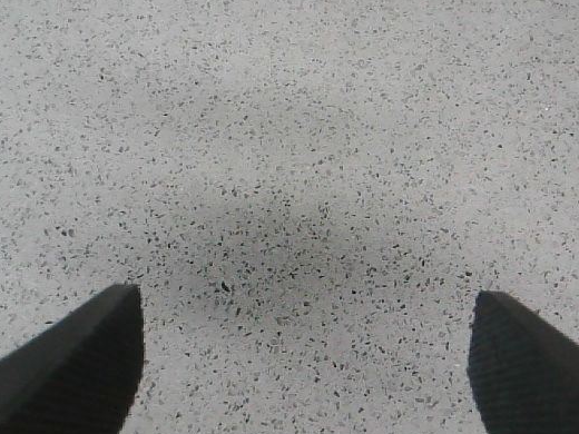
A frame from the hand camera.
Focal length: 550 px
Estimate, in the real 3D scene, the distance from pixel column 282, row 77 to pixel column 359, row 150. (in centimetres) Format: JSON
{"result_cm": 6.3}
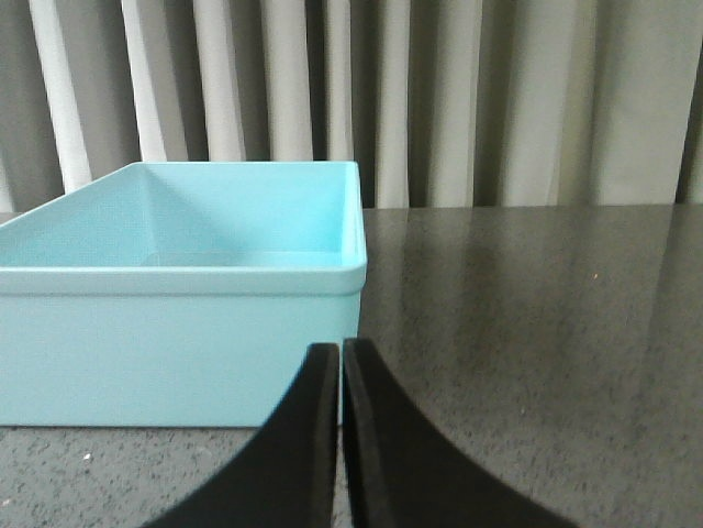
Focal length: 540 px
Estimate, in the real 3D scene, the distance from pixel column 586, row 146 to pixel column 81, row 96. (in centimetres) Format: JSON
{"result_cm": 69.7}
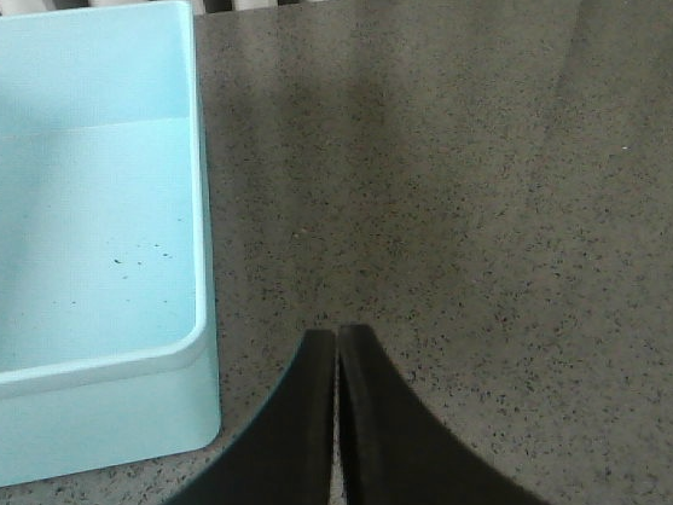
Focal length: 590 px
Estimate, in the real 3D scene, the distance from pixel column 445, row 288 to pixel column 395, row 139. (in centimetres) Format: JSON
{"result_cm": 15.8}
